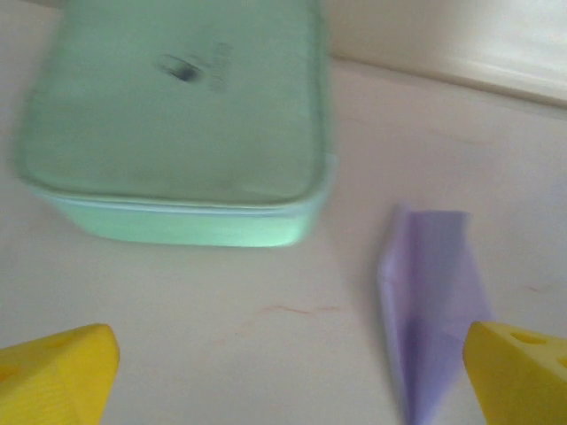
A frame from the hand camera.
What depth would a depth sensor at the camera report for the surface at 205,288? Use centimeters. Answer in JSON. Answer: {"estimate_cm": 30.2}
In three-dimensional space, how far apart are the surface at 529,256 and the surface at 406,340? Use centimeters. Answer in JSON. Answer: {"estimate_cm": 16.6}
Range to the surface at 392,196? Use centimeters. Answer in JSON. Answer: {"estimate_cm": 36.2}
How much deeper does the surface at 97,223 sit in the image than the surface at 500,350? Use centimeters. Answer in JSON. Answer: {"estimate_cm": 18.7}
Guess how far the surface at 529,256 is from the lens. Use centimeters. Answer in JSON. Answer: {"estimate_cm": 35.2}
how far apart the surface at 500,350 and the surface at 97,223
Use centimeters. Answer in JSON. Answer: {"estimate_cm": 27.0}
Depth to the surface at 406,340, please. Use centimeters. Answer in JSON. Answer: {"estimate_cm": 30.3}
